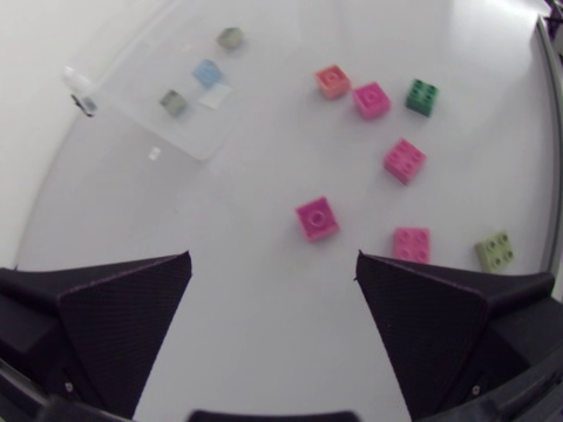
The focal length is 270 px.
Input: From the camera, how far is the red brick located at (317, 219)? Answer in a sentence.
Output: The red brick located at (317, 219) is at a depth of 9.5 inches.
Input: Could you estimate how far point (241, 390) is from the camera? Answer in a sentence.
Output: Looking through the camera, point (241, 390) is about 9.0 inches away.
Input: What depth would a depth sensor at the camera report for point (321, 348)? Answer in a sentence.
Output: Point (321, 348) is at a depth of 8.8 inches.
